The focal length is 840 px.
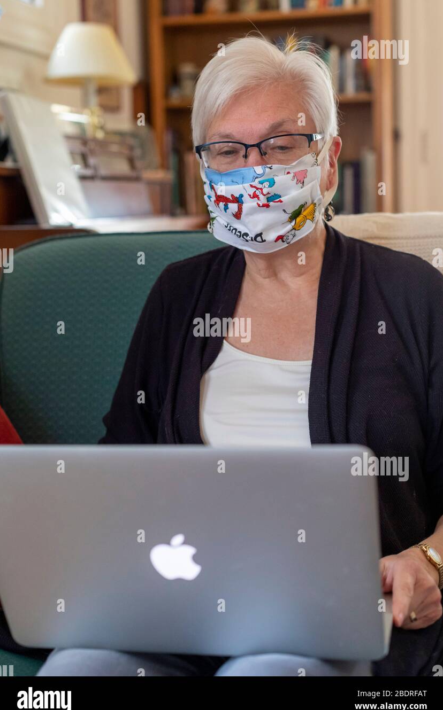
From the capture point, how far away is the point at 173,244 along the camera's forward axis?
1.49 meters

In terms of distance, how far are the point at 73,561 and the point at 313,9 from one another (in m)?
3.77

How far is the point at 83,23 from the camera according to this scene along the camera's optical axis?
3402mm

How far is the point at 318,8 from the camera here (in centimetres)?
402

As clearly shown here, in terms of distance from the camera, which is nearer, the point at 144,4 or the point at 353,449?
the point at 353,449

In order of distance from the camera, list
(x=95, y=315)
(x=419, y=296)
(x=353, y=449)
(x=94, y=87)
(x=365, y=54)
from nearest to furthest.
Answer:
1. (x=353, y=449)
2. (x=419, y=296)
3. (x=95, y=315)
4. (x=94, y=87)
5. (x=365, y=54)

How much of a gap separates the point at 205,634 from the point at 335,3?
3.79 m

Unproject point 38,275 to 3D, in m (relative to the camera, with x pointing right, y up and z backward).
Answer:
(-0.33, 0.14, -1.52)

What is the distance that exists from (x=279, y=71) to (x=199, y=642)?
0.80 m

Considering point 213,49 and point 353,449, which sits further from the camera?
point 213,49

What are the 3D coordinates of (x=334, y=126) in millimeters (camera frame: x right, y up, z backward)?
(170, 345, -1273)

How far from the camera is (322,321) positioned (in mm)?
1153

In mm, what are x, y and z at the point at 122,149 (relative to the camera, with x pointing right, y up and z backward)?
(-393, 819, -3356)

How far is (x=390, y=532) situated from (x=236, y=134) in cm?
59

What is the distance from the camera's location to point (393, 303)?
118 centimetres

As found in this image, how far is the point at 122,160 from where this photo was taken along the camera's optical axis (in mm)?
3346

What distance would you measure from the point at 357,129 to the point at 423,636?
372 cm

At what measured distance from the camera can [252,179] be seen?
3.91 feet

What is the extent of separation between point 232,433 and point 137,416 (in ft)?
0.62

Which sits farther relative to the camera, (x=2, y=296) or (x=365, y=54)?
(x=365, y=54)

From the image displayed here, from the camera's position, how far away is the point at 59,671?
0.85 meters

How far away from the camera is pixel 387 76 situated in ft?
12.8
